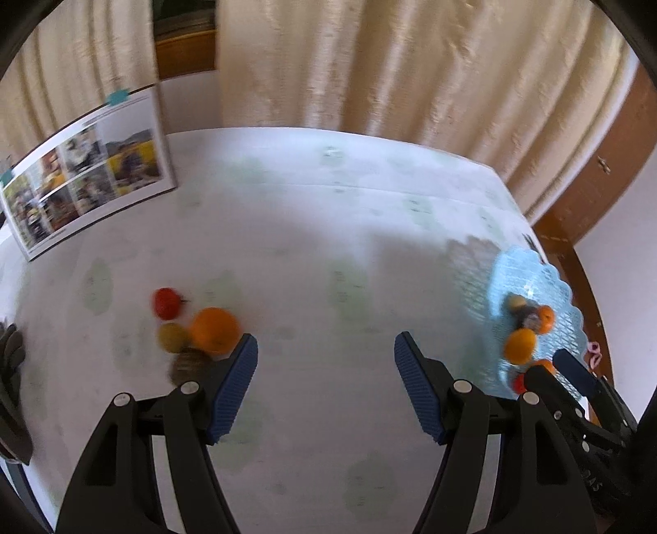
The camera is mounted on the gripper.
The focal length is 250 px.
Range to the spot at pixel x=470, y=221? I'd say 32.8 centimetres.
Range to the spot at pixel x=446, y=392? I'd say 7.2 centimetres.
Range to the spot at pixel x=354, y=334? I'd say 21.9 centimetres.
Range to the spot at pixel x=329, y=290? I'd say 23.7 centimetres.
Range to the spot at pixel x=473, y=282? I'd say 27.1 centimetres.
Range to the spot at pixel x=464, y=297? I'd say 25.8 centimetres.
